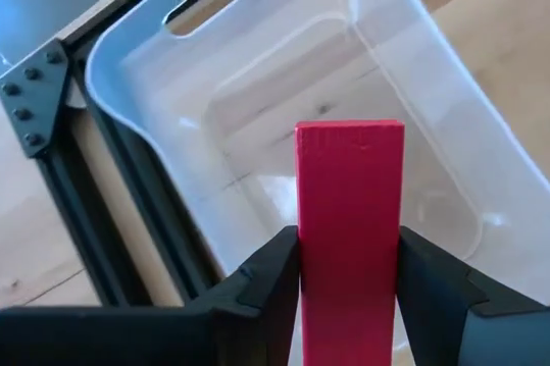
<question>Does the red bar at (351, 218) lie closer than 3.7 centimeters to the tips of the claw? Yes or no?</question>
<answer>Yes</answer>
